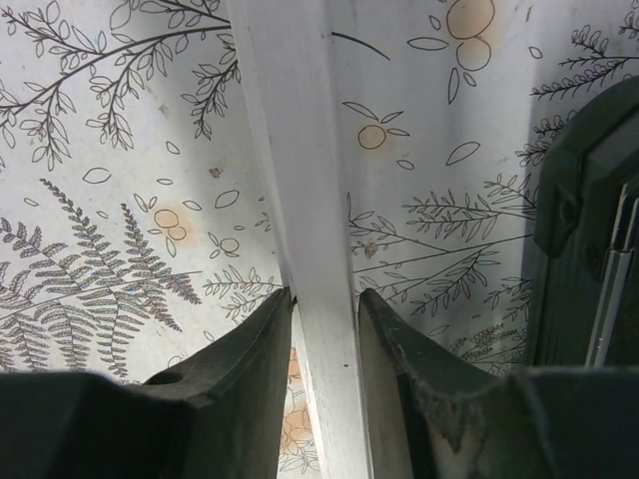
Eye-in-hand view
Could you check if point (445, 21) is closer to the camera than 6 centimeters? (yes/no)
no

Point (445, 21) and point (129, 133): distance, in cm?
About 10.2 centimeters, straight-line.

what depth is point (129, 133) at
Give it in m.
Somewhere near 0.141 meters.

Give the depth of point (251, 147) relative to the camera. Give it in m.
About 0.140 meters.

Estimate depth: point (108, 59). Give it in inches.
It's roughly 5.1 inches from the lens.

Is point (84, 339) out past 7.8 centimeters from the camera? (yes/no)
yes

